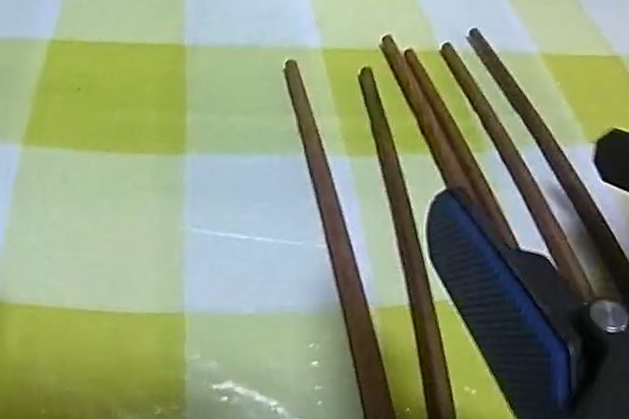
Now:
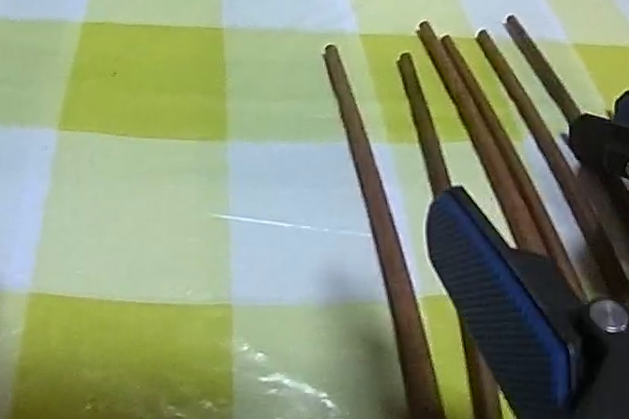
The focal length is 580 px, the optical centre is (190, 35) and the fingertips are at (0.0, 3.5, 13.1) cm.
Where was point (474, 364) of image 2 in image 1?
[432, 377]
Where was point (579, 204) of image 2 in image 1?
[543, 216]
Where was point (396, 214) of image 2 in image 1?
[352, 226]
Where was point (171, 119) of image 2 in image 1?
[133, 134]
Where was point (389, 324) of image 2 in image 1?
[343, 335]
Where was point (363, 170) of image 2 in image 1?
[319, 183]
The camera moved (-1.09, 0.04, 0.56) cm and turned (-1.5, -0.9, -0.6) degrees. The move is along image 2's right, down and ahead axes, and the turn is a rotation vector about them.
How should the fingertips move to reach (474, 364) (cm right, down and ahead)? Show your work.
Same point in image 1: (432, 377)
Lens distortion: too large to triangulate
Depth by eye ≈ 13.0 cm
Right of the camera ≈ 8.1 cm
Down from the camera ≈ 9.3 cm
From the fingertips = (right, down, depth) - fingertips = (8.1, 9.3, 13.0) - (0.0, 3.5, 13.1) = (8.1, 5.8, -0.1) cm
Would the fingertips close on that exact spot? no
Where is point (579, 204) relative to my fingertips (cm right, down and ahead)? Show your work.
Same point in image 1: (543, 216)
Lens distortion: too large to triangulate
Depth by eye ≈ 16.6 cm
Right of the camera ≈ 13.9 cm
Down from the camera ≈ 6.0 cm
From the fingertips = (right, down, depth) - fingertips = (13.9, 6.0, 16.6) - (0.0, 3.5, 13.1) = (13.9, 2.5, 3.5) cm
Would the fingertips close on that exact spot? no
